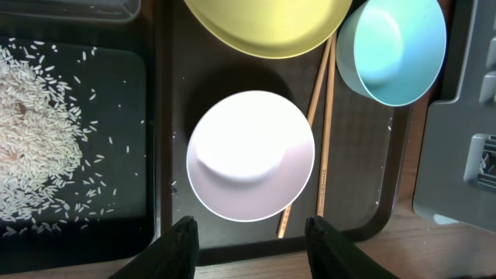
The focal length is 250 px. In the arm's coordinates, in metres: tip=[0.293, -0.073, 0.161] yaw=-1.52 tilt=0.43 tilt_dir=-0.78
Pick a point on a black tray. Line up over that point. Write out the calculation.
Black tray: at (215, 72)
Spot straight below the gripper: (197, 149)
Offset right in the image ≈ 0.021 m
Offset up in the image ≈ 0.072 m
Image right, in the arm's axes = (cos(yaw), sin(yaw)) = (cos(-1.52), sin(-1.52)) = (0.051, -0.999)
Image up, in the arm's axes = (-sin(yaw), cos(yaw)) = (0.999, 0.051)
Move = offset right · image right + offset up · image up = 0.021 · (0.051, -0.999) + 0.072 · (0.999, 0.051) = (0.073, -0.017) m
Goal = tip + move = (0.293, -0.073) + (0.073, -0.017) = (0.366, -0.090) m
Distance to move = √(0.073² + (-0.017)²) = 0.075 m
Already lined up (within 0.02 m)? 0.075 ≥ 0.02, so no
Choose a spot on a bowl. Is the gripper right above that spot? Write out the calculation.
Bowl: at (250, 155)
Spot straight below the gripper: (197, 149)
Offset right in the image ≈ 0.057 m
Offset up in the image ≈ -0.013 m
Image right, in the arm's axes = (cos(yaw), sin(yaw)) = (cos(-1.52), sin(-1.52)) = (0.051, -0.999)
Image up, in the arm's axes = (-sin(yaw), cos(yaw)) = (0.999, 0.051)
Move = offset right · image right + offset up · image up = 0.057 · (0.051, -0.999) + (-0.013) · (0.999, 0.051) = (-0.010, -0.058) m
Goal = tip + move = (0.293, -0.073) + (-0.010, -0.058) = (0.283, -0.131) m
Distance to move = √((-0.010)² + (-0.058)²) = 0.059 m
Lined up (within 0.02 m)? 0.059 ≥ 0.02, so no
